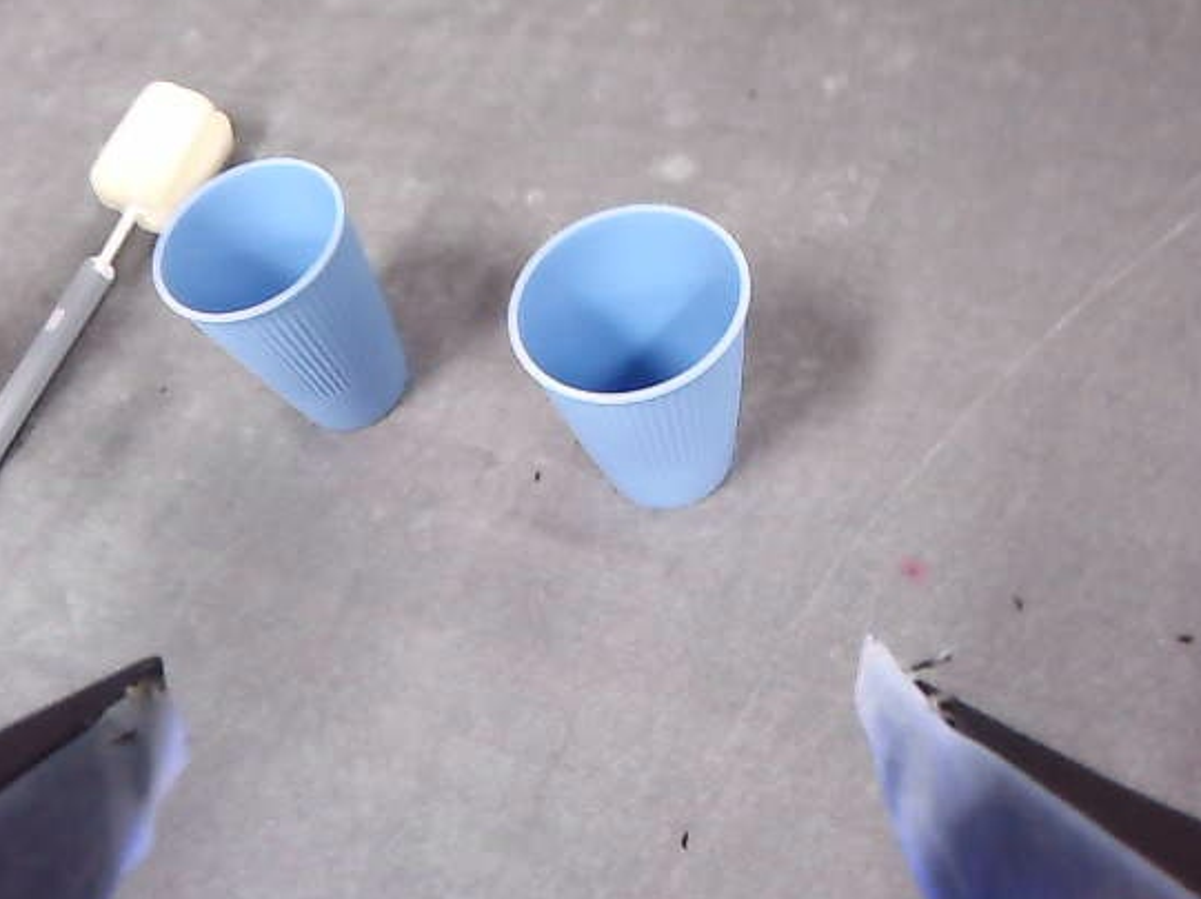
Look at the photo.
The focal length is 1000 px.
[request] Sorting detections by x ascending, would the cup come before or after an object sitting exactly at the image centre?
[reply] before
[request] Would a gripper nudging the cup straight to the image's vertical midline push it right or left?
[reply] right
